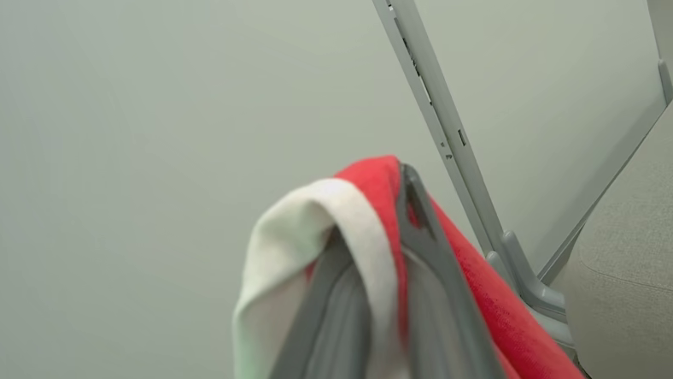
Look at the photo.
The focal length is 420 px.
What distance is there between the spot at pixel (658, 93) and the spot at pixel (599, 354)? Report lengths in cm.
About 103.7 cm apart.

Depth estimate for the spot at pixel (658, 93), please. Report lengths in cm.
About 121.4 cm.

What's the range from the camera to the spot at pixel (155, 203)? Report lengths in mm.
Around 559 mm.

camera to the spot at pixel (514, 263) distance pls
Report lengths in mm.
It's roughly 921 mm from the lens.

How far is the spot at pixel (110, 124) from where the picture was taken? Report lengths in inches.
That's 20.5 in.

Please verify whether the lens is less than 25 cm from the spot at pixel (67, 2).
No

